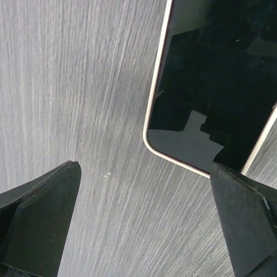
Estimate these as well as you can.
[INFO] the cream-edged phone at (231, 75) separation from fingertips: 3.0 inches.
